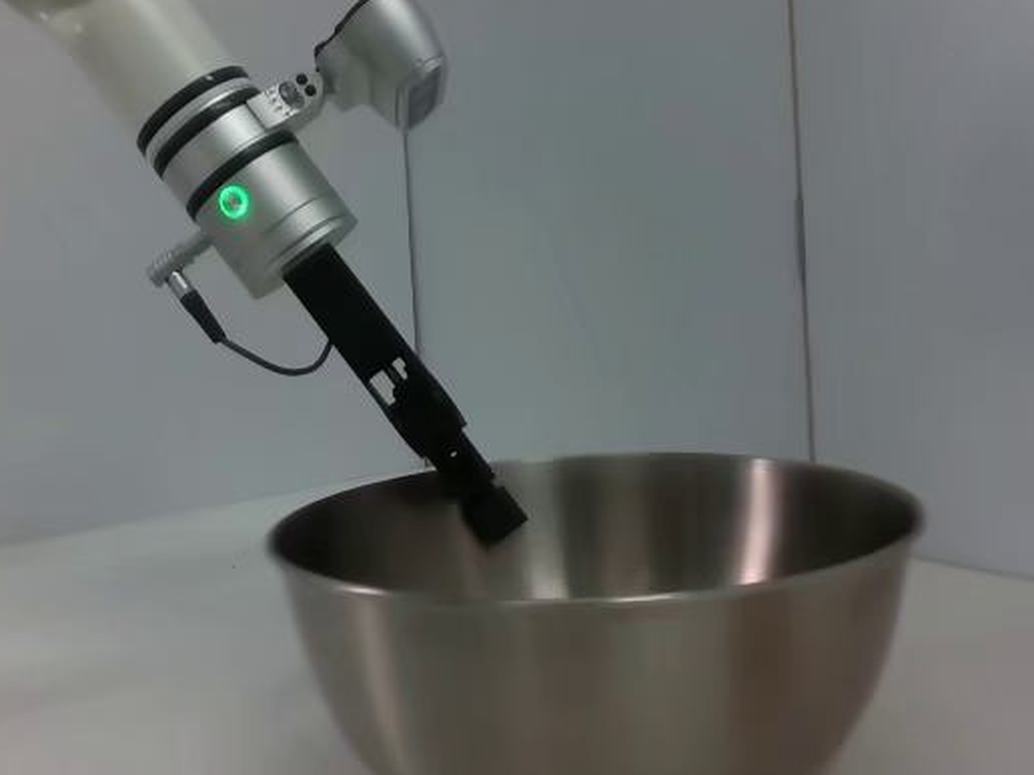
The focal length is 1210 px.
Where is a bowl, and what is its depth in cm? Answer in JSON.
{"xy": [604, 699], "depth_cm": 33.4}
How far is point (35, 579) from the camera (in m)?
0.765
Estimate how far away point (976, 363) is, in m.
0.628
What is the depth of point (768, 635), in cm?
33.5
